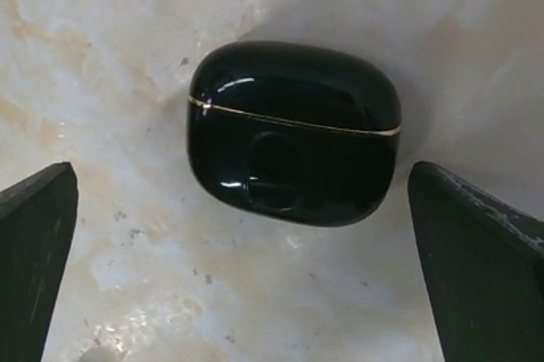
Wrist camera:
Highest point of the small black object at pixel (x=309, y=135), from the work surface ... 22 mm.
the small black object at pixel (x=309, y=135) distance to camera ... 135 mm.
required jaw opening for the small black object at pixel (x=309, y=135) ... 51 mm.
